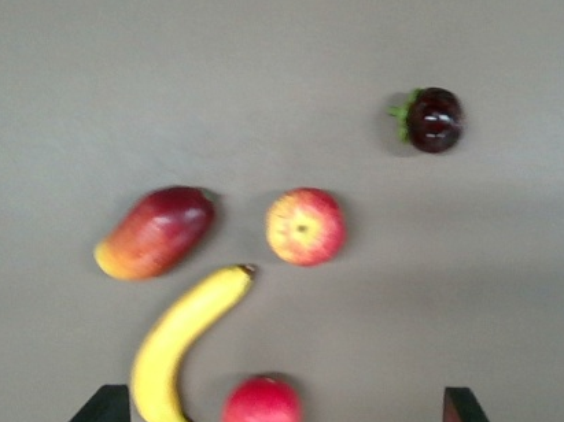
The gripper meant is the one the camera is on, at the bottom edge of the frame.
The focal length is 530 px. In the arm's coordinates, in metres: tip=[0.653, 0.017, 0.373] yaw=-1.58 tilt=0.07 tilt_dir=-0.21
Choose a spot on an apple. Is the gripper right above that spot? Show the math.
Apple: pixel (305, 221)
Where the gripper would land: (305, 268)
Offset right in the picture ≈ 0.001 m
Offset up in the picture ≈ 0.050 m
Picture right, in the arm's axes = (cos(yaw), sin(yaw)) = (cos(-1.58), sin(-1.58)) = (-0.009, -1.000)
Picture up, in the arm's axes = (-sin(yaw), cos(yaw)) = (1.000, -0.009)
Move = offset right × picture right + offset up × picture up = 0.001 × (-0.009, -1.000) + 0.050 × (1.000, -0.009) = (0.050, -0.001) m
New position = tip + move = (0.653, 0.017) + (0.050, -0.001) = (0.703, 0.016) m
Length of the move = √(0.050² + (-0.001)²) = 0.050 m
Lined up (within 0.02 m)? 0.050 ≥ 0.02, so no
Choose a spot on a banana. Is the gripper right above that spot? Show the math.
Banana: pixel (220, 291)
Where the gripper would land: (305, 268)
Offset right in the picture ≈ -0.082 m
Offset up in the picture ≈ -0.017 m
Picture right, in the arm's axes = (cos(yaw), sin(yaw)) = (cos(-1.58), sin(-1.58)) = (-0.009, -1.000)
Picture up, in the arm's axes = (-sin(yaw), cos(yaw)) = (1.000, -0.009)
Move = offset right × picture right + offset up × picture up = -0.082 × (-0.009, -1.000) + (-0.017) × (1.000, -0.009) = (-0.016, 0.082) m
New position = tip + move = (0.653, 0.017) + (-0.016, 0.082) = (0.637, 0.099) m
Length of the move = √((-0.016)² + 0.082²) = 0.084 m
Lined up (within 0.02 m)? 0.084 ≥ 0.02, so no
